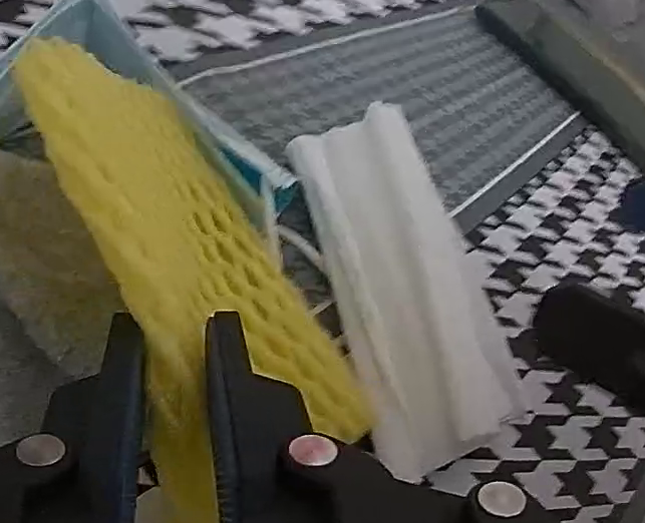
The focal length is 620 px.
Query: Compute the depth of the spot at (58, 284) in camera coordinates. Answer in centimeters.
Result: About 13.2 centimeters
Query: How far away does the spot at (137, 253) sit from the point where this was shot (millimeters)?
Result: About 113 millimeters
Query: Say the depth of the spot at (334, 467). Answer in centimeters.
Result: About 8.1 centimeters
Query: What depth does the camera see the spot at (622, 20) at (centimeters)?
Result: About 141.6 centimeters
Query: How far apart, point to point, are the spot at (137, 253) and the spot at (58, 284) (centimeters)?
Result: About 3.2 centimeters
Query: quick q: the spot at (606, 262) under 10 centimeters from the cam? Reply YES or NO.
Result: NO
